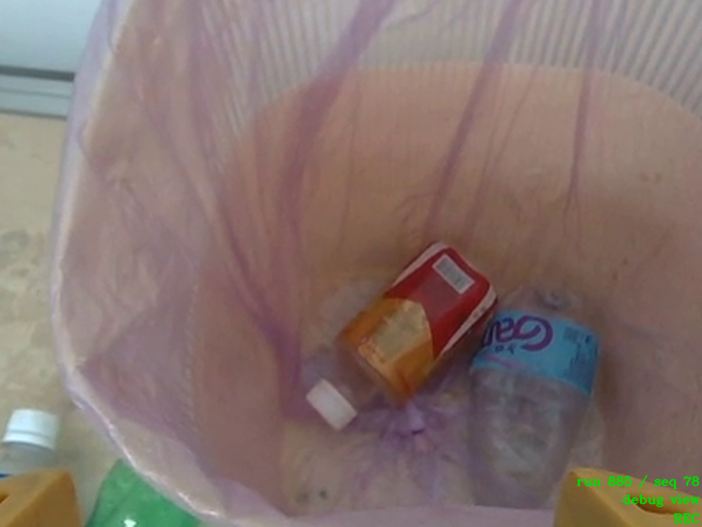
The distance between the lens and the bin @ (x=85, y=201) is 19cm.
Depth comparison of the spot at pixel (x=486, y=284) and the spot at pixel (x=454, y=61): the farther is the spot at pixel (x=486, y=284).
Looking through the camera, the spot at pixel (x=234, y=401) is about 34cm away.
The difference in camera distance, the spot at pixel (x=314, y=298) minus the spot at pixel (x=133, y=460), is 32cm.
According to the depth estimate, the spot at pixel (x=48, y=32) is 66cm from the camera.
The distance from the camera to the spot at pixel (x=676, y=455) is 35cm.
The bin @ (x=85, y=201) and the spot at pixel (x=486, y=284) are 29cm apart.
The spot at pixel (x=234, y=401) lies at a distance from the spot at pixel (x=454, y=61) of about 20cm.
